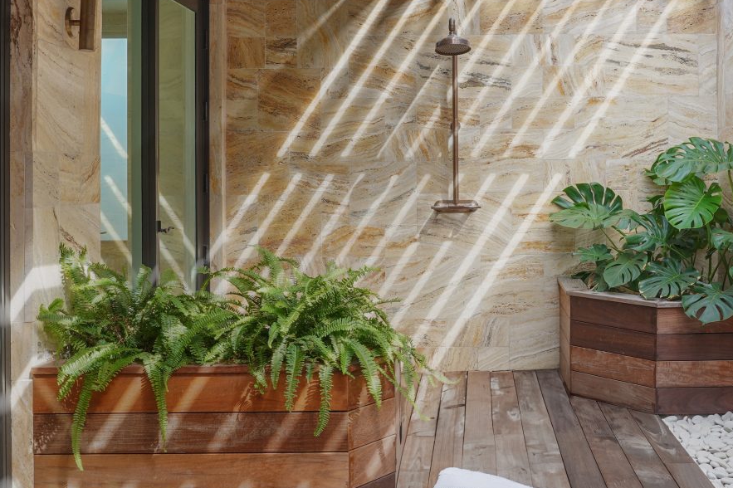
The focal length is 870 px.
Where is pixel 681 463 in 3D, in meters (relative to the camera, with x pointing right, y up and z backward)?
(1.27, -0.89, -3.42)

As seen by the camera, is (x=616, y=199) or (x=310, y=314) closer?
(x=310, y=314)

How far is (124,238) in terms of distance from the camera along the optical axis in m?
3.96

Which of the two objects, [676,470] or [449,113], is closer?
[676,470]

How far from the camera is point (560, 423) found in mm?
4053

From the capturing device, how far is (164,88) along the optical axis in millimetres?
4401

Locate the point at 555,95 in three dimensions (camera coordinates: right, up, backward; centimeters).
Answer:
(112, 88, -496)

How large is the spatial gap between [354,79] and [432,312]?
145 centimetres

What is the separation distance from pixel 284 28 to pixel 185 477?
295 cm

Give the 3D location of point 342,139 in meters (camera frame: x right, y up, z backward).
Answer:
(-0.13, 0.63, -5.17)

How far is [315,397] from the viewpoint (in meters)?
2.96

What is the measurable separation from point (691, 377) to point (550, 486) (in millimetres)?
1222

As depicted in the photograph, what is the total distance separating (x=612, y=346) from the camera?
430cm

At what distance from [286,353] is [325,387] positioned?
20 centimetres

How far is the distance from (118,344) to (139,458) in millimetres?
386

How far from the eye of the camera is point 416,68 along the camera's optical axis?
16.7ft

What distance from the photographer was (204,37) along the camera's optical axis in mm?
5016

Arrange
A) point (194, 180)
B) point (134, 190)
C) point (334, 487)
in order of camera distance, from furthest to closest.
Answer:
point (194, 180), point (134, 190), point (334, 487)

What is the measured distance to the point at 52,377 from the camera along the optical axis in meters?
3.03

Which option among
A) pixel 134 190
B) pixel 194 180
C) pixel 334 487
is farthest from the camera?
pixel 194 180

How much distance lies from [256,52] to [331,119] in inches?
23.4

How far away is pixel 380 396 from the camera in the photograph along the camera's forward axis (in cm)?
293
